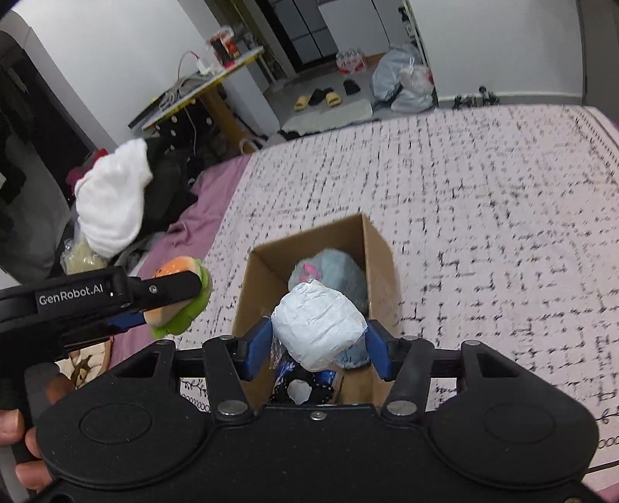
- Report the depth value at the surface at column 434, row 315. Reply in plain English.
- 0.301 m, roughly.
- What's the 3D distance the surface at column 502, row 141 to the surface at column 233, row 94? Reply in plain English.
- Somewhere around 1.650 m.
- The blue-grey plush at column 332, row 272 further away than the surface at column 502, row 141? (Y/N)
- N
